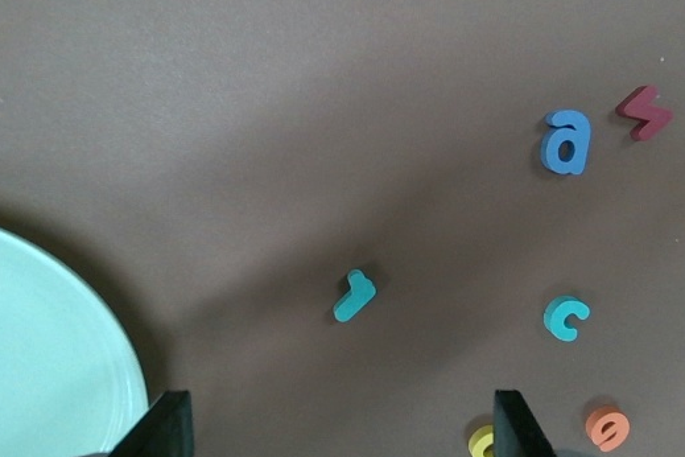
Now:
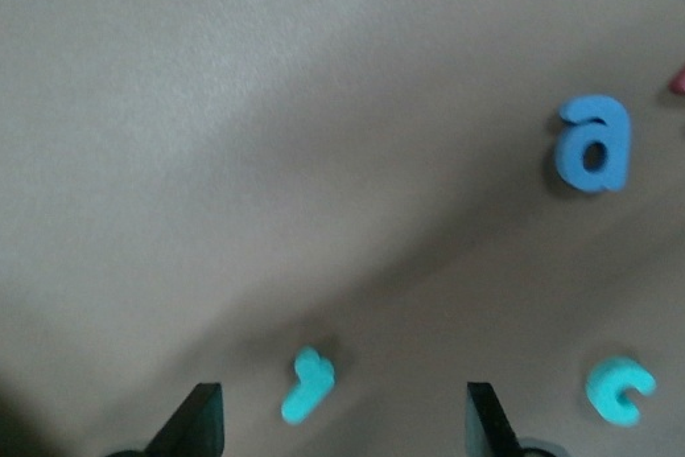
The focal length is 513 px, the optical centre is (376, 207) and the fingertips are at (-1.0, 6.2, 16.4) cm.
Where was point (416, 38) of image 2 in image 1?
[447, 58]
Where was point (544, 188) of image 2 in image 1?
[531, 168]
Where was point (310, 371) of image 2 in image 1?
[357, 285]
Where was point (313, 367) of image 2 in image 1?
[360, 281]
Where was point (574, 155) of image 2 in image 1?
[553, 148]
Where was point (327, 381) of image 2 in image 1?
[370, 292]
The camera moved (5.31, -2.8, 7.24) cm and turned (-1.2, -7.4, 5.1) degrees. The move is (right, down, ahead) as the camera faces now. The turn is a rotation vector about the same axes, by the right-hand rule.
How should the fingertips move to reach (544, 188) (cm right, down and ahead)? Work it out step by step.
In image 1: (531, 168)
Lens distortion: small
Corrected for the turn = (531, 168) rotated by (1.2, 7.4, -5.1) degrees = (602, 138)
Parallax in x = 602 − 544 = 58 px
Pixels from centre = 602 − 376 = 226 px
Depth = (focal length × move right − pixels from centre × move ahead) ÷ parallax = (513 × 5.31 − 226 × 7.24) ÷ 58 = (2724.03 − 1636.24) ÷ 58 = 1087.79 ÷ 58 = 18.8 cm
Right of the camera = (x − centre x) × depth ÷ focal length = (544 − 376) × 18.8 ÷ 513 = 6.2 cm
Down from the camera = (y − centre y) × depth ÷ focal length = (188 − 207) × 18.8 ÷ 513 = -0.7 cm
Offset = (right, down, depth) − fingertips = (6.2, -0.7, 18.8) − (-1.0, 6.2, 16.4) = (7.2, -6.9, 2.4) cm
Between the fingers? no
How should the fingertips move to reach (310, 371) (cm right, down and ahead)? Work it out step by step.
In image 1: (357, 285)
Lens distortion: small
Corrected for the turn = (357, 285) rotated by (1.2, 7.4, -5.1) degrees = (430, 273)
Parallax in x = 430 − 310 = 120 px
Pixels from centre = 430 − 376 = 54 px
Depth = (focal length × move right − pixels from centre × move ahead) ÷ parallax = (513 × 5.31 − 54 × 7.24) ÷ 120 = (2724.03 − 390.96) ÷ 120 = 2333.07 ÷ 120 = 19.4 cm
Right of the camera = (x − centre x) × depth ÷ focal length = (310 − 376) × 19.4 ÷ 513 = -2.5 cm
Down from the camera = (y − centre y) × depth ÷ focal length = (371 − 207) × 19.4 ÷ 513 = 6.2 cm
Offset = (right, down, depth) − fingertips = (-2.5, 6.2, 19.4) − (-1.0, 6.2, 16.4) = (-1.5, 0.0, 3.0) cm
Between the fingers? no
